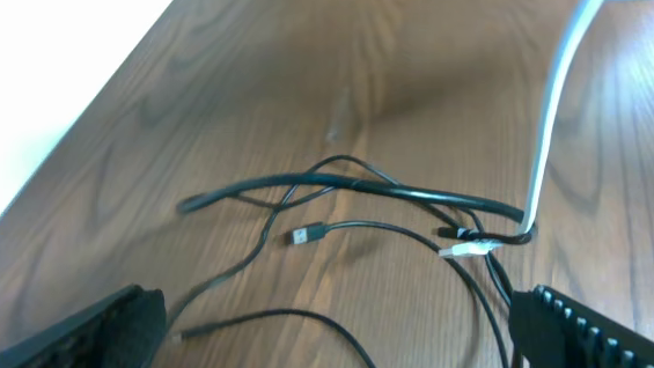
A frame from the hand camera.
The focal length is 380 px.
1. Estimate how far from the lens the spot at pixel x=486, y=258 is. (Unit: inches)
12.8 in
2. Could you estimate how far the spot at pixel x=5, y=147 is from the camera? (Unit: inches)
15.1 in
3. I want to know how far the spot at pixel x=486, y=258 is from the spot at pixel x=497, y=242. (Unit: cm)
1.9 cm
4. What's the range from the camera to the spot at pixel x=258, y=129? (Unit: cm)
42.5 cm
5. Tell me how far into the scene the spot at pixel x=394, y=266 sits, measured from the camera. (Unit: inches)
12.9 in
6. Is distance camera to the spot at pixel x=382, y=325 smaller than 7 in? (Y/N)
N
